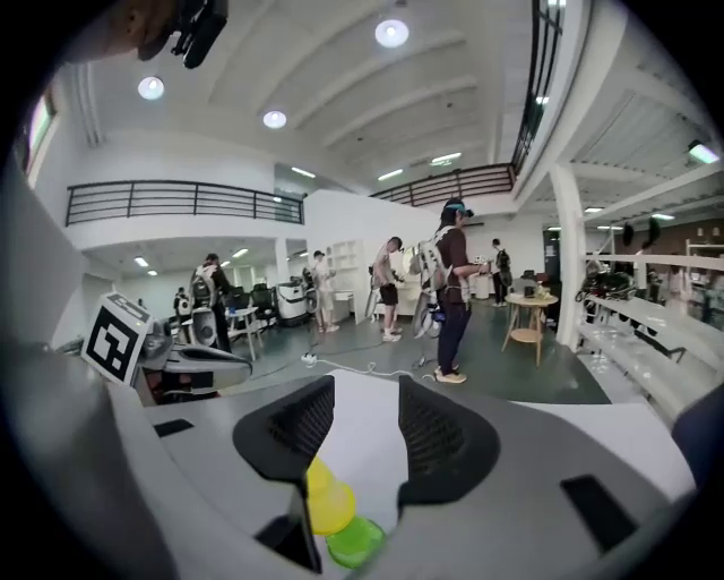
### Identify whichever of pixel (279, 306) and pixel (424, 199) lies farther from the camera.
pixel (424, 199)

### I want to know how far pixel (259, 219) is from pixel (424, 199). No need to be exact.
~459 cm

### Which one is closer to the lens, pixel (455, 326) or pixel (363, 205), in this image?
pixel (455, 326)

### Give the depth of pixel (259, 219) relative to the camera. No need to be exact.
~379 cm

